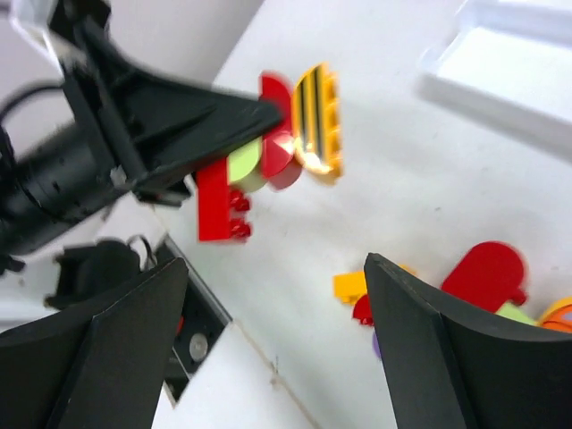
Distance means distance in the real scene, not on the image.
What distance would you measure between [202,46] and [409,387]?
0.674 meters

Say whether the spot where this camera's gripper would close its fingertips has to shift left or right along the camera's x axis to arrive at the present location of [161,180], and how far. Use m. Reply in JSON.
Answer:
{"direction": "left", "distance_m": 0.063}

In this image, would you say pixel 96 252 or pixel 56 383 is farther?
pixel 96 252

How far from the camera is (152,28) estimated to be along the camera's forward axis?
574 mm

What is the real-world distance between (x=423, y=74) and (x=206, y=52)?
1.436 feet

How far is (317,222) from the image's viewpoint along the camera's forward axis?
37.5 cm

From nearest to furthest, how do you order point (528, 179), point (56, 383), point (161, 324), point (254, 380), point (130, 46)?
point (56, 383) → point (161, 324) → point (528, 179) → point (254, 380) → point (130, 46)

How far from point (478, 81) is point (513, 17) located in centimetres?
5.6

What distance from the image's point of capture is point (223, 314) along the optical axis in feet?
1.349

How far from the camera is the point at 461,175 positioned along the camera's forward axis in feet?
0.983

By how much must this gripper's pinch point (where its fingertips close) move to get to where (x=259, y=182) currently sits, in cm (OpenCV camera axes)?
(-1.1, -3.9, 5.4)

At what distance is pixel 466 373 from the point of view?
0.218 ft

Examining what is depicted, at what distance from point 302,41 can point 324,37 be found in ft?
0.127

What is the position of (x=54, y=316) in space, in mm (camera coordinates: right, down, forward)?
(-58, 25, 87)

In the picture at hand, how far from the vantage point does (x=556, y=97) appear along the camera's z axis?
273mm

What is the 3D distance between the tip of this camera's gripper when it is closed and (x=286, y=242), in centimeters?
24.2

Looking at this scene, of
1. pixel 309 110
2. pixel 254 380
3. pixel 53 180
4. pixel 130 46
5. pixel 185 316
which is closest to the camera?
pixel 309 110

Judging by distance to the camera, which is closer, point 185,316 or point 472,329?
point 472,329

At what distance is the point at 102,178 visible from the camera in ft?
0.617

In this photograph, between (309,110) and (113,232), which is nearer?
(309,110)

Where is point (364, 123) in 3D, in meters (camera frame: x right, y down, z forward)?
(0.082, -0.100, 0.380)

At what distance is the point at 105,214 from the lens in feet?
2.200

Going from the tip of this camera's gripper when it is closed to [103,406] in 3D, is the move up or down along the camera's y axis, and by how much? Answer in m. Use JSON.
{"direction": "down", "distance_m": 0.026}

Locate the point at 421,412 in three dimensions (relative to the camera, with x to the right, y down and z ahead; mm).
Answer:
(34, 50, 89)

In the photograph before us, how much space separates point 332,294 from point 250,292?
4.12 inches

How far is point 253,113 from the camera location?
0.191 m

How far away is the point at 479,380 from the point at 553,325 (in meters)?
0.194
